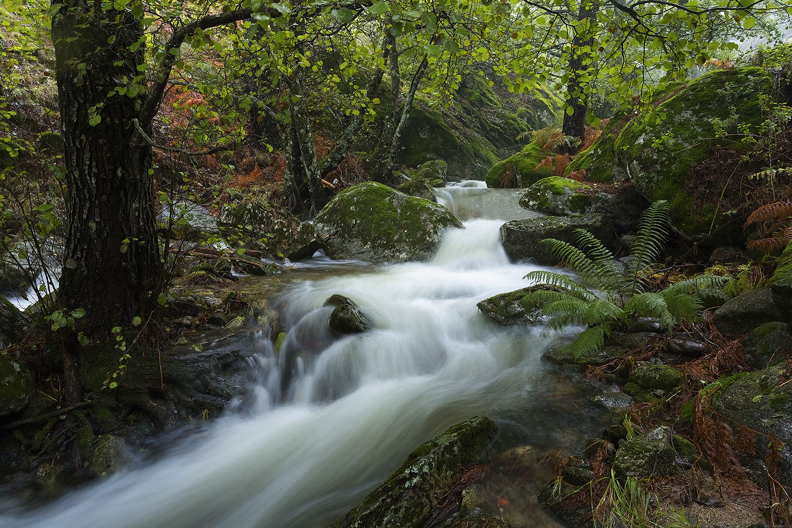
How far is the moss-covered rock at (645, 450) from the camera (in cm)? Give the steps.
Opposite edges: (613, 466), (677, 466)
Physical size ≈ 36.2 cm
Size in pixels = 677 − 613 = 64 px
Focal length ≈ 410 px
Distance = focal length × physical size ÷ size in pixels = 410 × 36.2 ÷ 64 = 231.9 cm
